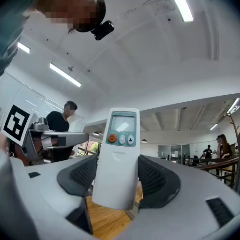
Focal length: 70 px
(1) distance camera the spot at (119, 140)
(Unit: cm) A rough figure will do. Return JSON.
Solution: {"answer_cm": 9}
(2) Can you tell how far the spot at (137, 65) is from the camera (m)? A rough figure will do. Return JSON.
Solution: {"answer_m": 2.05}
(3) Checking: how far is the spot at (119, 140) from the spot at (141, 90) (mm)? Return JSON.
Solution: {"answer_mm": 2148}
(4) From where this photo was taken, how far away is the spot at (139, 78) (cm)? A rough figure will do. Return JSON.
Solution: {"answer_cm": 219}
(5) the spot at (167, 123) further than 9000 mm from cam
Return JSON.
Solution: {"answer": false}
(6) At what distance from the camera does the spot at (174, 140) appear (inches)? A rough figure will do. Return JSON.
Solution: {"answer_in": 203}
